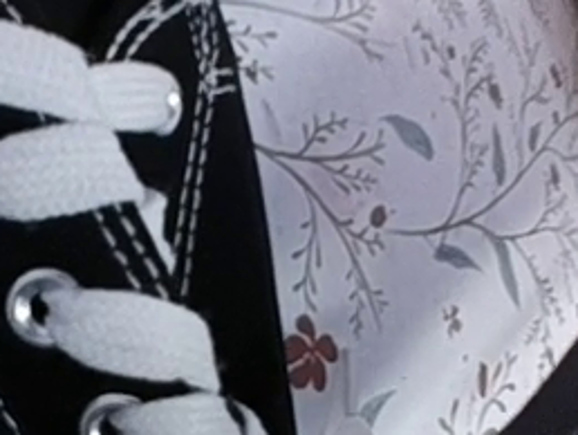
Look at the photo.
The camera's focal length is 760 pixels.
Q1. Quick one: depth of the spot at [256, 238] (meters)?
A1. 0.126 m

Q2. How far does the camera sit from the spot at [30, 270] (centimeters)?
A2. 8.0 cm

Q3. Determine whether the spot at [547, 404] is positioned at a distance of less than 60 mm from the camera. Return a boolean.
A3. false

